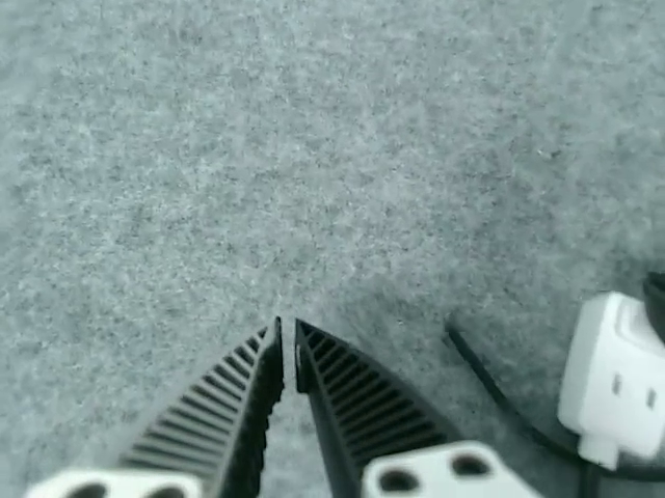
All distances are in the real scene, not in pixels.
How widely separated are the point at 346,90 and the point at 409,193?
0.194 ft

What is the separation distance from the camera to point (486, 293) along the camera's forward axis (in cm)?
19.0

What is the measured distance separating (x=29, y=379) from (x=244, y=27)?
0.606 feet

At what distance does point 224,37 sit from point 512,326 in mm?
188

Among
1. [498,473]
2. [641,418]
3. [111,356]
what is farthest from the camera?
[111,356]

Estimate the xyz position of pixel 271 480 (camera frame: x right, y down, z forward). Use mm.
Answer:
(-22, 84, 172)

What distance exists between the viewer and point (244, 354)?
0.11m

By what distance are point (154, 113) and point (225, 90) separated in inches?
1.37

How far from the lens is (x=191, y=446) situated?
8.2cm

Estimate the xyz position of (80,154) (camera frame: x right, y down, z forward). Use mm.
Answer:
(-114, -43, 215)

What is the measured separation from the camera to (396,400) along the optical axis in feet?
0.30

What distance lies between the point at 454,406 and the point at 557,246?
0.259 feet

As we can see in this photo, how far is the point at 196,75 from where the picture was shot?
8.86 inches

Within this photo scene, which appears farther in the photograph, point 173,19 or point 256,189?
point 173,19

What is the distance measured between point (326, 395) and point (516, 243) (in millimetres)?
132

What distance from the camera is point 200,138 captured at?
0.705ft

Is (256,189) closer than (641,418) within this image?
No

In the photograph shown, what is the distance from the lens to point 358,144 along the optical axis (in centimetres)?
21.2

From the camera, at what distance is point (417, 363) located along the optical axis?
7.20 inches

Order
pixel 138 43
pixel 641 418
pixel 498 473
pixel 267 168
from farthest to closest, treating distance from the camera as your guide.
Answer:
1. pixel 138 43
2. pixel 267 168
3. pixel 641 418
4. pixel 498 473

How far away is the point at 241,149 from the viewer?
213 millimetres

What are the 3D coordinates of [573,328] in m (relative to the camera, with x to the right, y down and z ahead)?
(0.095, 0.031, 0.186)
